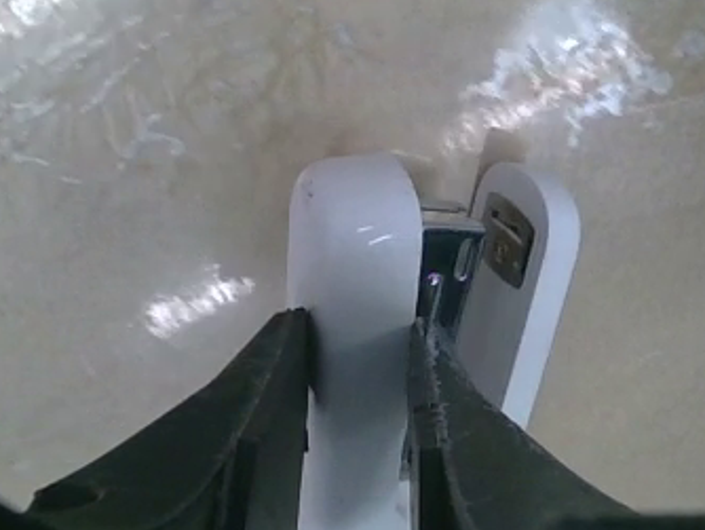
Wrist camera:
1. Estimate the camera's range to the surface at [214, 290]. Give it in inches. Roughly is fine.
~7 in
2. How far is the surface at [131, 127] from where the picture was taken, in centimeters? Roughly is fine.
~16 cm
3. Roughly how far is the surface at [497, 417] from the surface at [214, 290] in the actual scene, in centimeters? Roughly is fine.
~9 cm
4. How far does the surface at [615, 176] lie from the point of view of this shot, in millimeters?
~171 mm
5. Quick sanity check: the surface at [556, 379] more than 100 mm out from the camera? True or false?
true
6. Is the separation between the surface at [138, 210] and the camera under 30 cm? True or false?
true
